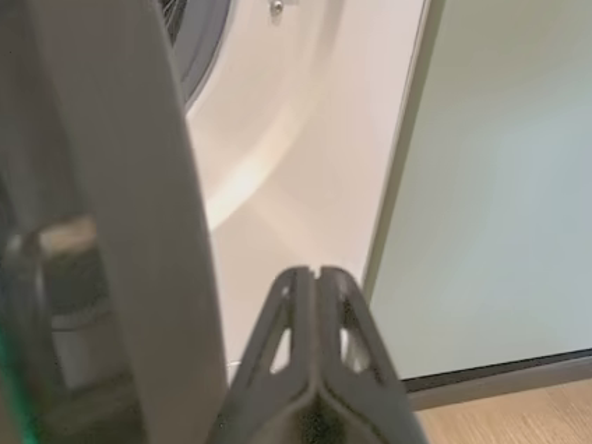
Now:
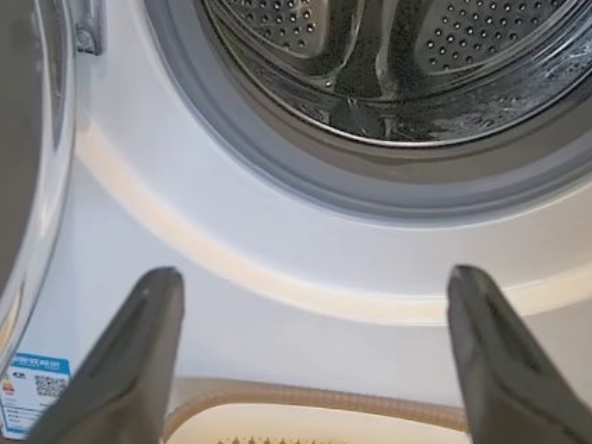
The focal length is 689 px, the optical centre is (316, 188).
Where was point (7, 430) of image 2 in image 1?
out of view
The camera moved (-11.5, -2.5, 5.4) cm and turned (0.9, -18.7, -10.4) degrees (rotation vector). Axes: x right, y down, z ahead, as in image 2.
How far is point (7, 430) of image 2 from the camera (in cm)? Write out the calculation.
Same point in image 1: out of view, so can't triangulate
Estimated depth ≈ 60.0 cm
